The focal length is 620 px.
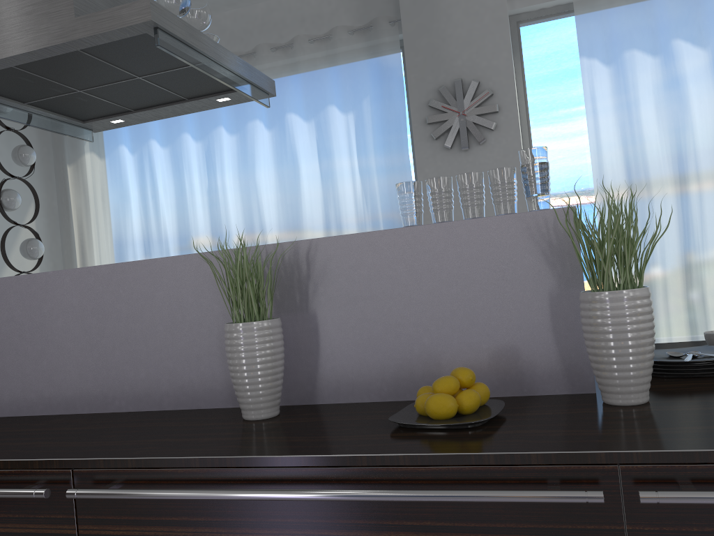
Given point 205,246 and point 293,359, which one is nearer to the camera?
point 293,359

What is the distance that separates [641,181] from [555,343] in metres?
3.10

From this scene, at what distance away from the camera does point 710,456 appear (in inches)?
38.3

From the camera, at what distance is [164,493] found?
121cm

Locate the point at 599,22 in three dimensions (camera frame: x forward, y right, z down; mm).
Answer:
(4171, 1639, -1653)

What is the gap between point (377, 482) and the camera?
1134 mm

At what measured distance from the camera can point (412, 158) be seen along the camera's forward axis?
4793 mm

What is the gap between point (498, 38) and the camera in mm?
4323

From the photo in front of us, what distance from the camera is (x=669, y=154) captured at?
4.05 meters

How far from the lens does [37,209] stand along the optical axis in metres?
4.55

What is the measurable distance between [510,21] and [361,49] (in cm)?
111

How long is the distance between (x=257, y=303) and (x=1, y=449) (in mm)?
708

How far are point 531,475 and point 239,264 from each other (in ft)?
2.95

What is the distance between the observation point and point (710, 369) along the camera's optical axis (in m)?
1.50

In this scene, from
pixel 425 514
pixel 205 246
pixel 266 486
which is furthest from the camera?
pixel 205 246

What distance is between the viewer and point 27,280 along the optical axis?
1.96 metres

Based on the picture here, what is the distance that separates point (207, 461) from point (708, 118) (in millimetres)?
4000

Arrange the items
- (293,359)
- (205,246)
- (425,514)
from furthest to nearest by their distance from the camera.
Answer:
1. (205,246)
2. (293,359)
3. (425,514)

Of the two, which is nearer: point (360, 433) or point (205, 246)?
point (360, 433)

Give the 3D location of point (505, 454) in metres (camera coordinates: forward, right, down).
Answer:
(1.07, 0.26, 0.32)

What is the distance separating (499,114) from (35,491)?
3.78 metres

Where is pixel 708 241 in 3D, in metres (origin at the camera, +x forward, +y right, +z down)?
(4.03, 2.29, -0.17)

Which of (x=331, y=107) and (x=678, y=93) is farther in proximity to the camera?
(x=331, y=107)
